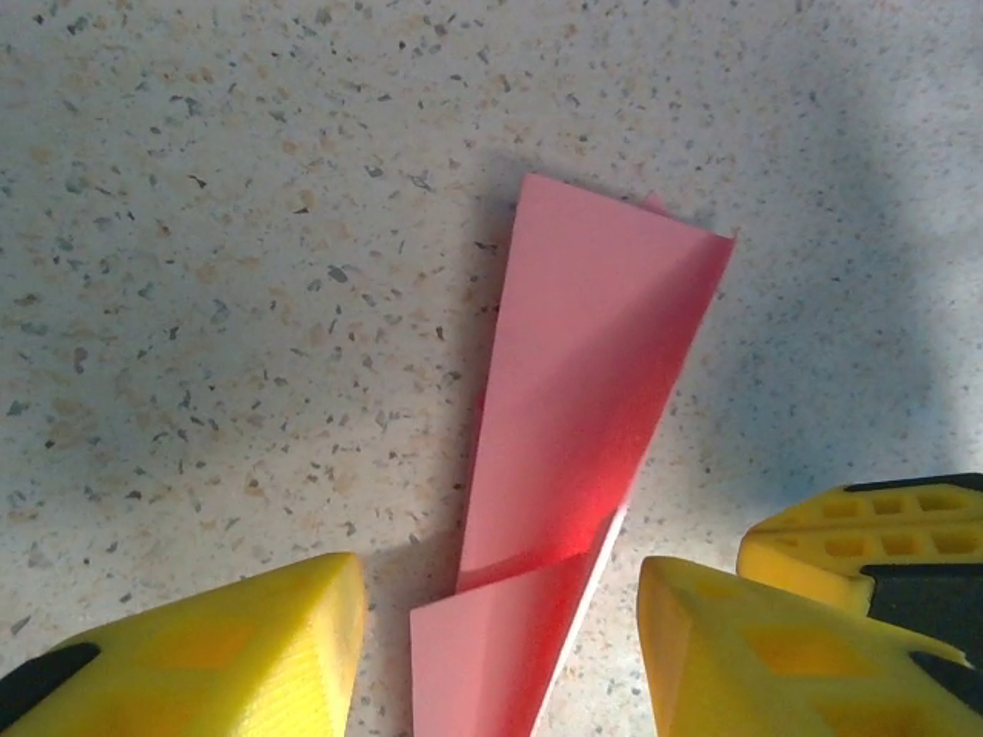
[request] State the gripper-frame displacement from the fingertips to the paper @ x=612, y=280. No need to be exact. Use a full sentence.
[reply] Your fingertips get to the paper @ x=612, y=280 if you move the hand 33 millimetres right, 15 millimetres up and 103 millimetres forward.
